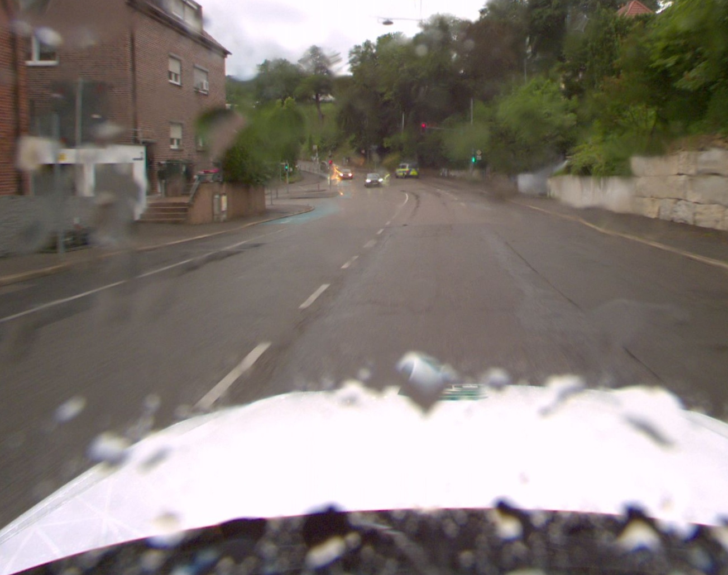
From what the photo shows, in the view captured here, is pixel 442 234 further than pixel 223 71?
No

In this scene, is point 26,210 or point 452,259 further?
point 26,210

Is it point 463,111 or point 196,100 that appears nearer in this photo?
point 196,100

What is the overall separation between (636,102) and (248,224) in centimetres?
1692

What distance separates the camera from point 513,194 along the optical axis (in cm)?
3730

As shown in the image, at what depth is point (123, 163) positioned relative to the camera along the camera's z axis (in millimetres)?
19741

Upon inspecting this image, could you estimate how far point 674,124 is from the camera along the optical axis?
16.3 meters

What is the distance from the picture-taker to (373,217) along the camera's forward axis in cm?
2197

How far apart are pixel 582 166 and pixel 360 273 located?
18.0m

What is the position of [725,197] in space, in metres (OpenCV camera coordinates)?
(8.96, -2.07, 12.21)

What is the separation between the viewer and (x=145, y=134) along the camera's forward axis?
21.7 m

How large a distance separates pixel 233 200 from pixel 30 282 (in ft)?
48.1

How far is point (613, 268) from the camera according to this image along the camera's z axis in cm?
870

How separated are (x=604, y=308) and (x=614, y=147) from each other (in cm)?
1928

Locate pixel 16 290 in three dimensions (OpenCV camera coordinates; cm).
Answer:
(-527, -5, 932)

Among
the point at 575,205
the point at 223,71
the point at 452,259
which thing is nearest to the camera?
the point at 452,259

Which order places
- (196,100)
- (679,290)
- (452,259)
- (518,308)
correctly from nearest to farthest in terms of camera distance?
(518,308), (679,290), (452,259), (196,100)

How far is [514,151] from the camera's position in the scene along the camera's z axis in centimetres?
4102

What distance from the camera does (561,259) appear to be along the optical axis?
979cm

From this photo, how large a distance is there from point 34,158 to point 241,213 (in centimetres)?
1052

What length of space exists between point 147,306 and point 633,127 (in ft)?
83.3

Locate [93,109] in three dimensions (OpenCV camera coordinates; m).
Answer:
(-6.47, -4.29, 13.52)

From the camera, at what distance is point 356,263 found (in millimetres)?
10238
